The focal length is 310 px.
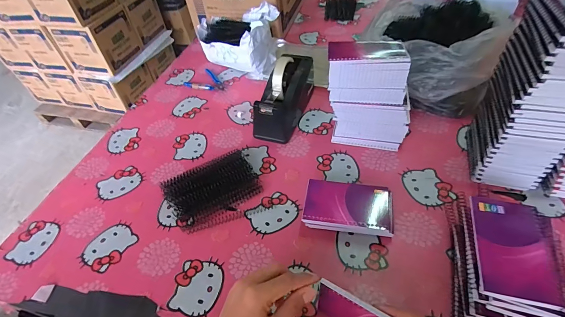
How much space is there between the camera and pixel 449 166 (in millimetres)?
568

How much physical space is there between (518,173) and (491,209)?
0.142 metres

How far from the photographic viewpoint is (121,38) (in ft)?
6.430

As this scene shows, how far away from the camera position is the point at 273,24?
2.936 ft

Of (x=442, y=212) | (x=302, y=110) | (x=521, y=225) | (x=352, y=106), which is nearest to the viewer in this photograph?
(x=521, y=225)

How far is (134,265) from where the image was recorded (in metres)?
0.485

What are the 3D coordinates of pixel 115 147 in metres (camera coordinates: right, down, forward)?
(-0.375, -0.025, 0.693)

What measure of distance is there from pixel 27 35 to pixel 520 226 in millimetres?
2632

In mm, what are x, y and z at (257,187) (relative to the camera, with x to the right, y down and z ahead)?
(-46, 54, 566)

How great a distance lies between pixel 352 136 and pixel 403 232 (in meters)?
0.213

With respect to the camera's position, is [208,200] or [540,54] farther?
[208,200]

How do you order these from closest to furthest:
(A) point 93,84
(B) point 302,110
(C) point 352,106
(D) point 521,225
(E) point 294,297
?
(E) point 294,297 → (D) point 521,225 → (C) point 352,106 → (B) point 302,110 → (A) point 93,84

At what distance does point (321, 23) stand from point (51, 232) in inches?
36.98

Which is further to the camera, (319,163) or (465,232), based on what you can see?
(319,163)

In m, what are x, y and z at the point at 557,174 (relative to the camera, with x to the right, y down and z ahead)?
(0.423, 0.024, 0.476)

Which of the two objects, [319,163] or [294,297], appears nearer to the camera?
[294,297]

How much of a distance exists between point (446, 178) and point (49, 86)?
105.55 inches

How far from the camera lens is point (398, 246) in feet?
1.543

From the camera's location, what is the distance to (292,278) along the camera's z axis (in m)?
0.354

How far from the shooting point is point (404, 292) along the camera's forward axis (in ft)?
1.394

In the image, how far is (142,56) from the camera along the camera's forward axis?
6.880 ft

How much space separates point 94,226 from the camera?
1.787 feet

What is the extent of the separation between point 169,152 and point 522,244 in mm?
616
